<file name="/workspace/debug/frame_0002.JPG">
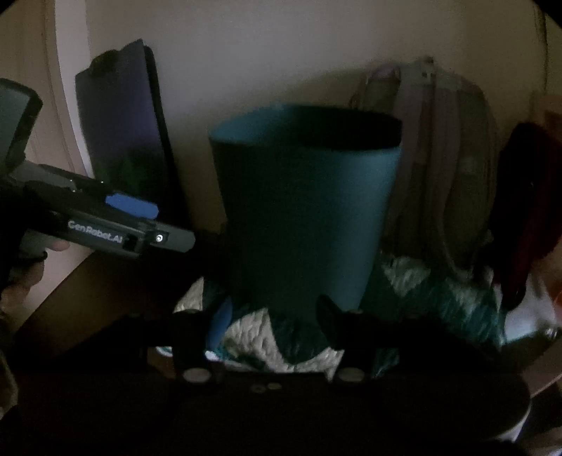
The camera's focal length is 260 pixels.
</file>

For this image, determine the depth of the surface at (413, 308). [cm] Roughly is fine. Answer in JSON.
{"value_cm": 41}

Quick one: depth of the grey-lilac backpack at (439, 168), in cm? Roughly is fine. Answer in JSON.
{"value_cm": 40}

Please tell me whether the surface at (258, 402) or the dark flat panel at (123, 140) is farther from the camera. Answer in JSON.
{"value": "dark flat panel at (123, 140)"}

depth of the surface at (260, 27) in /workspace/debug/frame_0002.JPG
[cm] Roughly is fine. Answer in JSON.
{"value_cm": 53}

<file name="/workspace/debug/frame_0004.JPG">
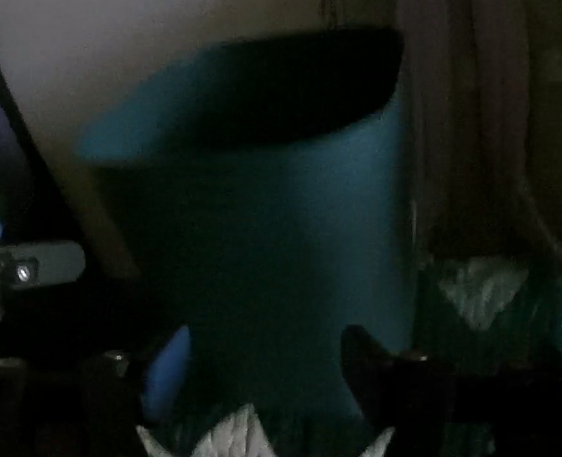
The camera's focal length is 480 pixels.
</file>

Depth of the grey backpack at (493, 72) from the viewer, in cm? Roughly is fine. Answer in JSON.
{"value_cm": 46}

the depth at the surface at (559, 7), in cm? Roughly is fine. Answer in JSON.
{"value_cm": 43}

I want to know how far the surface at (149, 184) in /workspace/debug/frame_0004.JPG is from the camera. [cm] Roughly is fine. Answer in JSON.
{"value_cm": 27}

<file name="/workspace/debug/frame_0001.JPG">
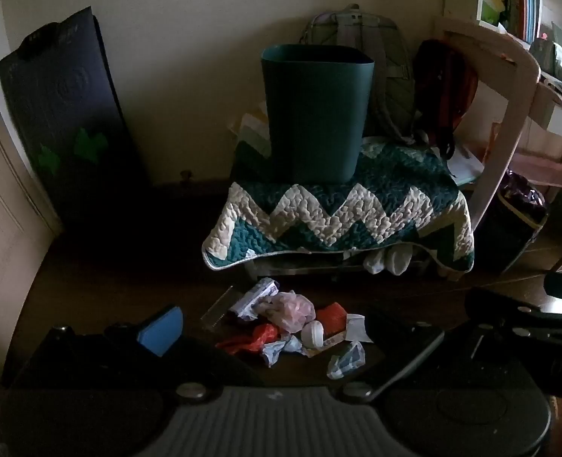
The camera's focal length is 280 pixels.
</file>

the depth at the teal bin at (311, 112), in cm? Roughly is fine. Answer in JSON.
{"value_cm": 52}

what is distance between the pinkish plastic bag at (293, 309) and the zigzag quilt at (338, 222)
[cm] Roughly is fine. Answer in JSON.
{"value_cm": 27}

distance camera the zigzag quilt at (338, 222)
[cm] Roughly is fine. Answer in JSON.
{"value_cm": 67}

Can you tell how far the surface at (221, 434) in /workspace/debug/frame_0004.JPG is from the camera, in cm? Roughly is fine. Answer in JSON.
{"value_cm": 43}

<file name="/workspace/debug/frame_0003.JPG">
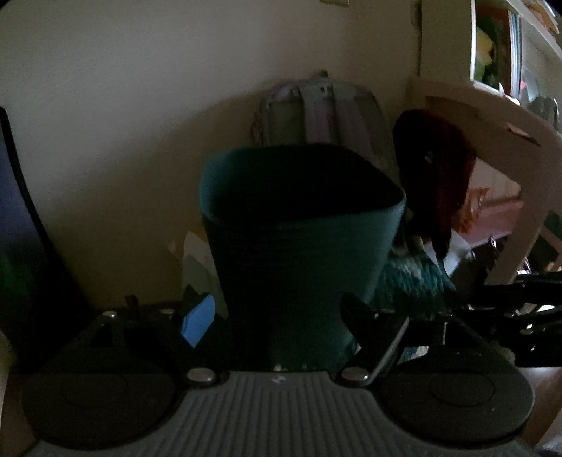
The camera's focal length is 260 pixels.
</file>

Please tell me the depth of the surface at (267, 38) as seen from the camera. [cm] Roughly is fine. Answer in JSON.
{"value_cm": 49}

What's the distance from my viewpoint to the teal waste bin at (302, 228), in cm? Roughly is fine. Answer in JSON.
{"value_cm": 22}

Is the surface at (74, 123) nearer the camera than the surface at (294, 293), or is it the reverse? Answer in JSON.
{"value": "surface at (294, 293)"}

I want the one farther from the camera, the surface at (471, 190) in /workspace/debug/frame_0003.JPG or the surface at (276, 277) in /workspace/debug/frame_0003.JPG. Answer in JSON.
{"value": "surface at (471, 190) in /workspace/debug/frame_0003.JPG"}

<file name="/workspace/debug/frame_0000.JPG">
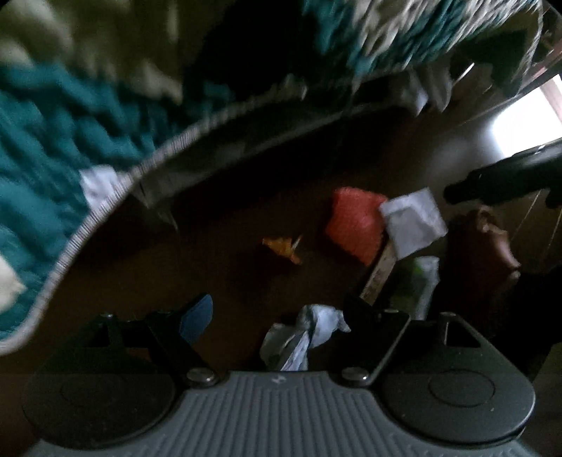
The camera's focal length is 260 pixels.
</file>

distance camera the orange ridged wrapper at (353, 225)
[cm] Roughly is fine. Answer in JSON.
{"value_cm": 35}

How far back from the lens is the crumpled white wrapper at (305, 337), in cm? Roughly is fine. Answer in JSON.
{"value_cm": 29}

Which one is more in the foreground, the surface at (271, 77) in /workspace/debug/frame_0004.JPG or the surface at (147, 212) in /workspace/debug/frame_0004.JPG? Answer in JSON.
{"value": "surface at (147, 212) in /workspace/debug/frame_0004.JPG"}

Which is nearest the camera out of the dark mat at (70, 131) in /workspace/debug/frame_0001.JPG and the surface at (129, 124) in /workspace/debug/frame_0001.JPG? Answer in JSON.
{"value": "dark mat at (70, 131) in /workspace/debug/frame_0001.JPG"}

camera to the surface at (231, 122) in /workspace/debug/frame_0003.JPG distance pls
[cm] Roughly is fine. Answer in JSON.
{"value_cm": 60}

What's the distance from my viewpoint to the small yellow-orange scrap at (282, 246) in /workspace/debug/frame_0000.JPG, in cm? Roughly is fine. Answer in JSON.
{"value_cm": 33}

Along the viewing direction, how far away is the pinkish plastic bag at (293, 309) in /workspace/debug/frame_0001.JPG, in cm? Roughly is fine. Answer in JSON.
{"value_cm": 75}

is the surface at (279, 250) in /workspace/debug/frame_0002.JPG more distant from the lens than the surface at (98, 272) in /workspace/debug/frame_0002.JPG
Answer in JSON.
{"value": false}

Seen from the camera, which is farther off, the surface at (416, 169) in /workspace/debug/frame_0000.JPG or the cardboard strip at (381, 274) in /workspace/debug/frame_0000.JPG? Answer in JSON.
{"value": "surface at (416, 169) in /workspace/debug/frame_0000.JPG"}

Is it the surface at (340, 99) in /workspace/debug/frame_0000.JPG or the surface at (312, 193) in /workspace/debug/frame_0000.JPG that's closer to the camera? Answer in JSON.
{"value": "surface at (340, 99) in /workspace/debug/frame_0000.JPG"}

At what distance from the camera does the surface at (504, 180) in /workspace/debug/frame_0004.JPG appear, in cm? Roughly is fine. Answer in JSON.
{"value_cm": 47}

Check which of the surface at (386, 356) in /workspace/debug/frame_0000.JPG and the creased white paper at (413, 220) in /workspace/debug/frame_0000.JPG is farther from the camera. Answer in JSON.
{"value": "creased white paper at (413, 220) in /workspace/debug/frame_0000.JPG"}

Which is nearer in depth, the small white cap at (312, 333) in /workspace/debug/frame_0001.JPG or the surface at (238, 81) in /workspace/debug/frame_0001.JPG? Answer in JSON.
{"value": "small white cap at (312, 333) in /workspace/debug/frame_0001.JPG"}

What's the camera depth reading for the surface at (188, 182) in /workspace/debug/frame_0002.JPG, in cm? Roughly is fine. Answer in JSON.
{"value_cm": 103}

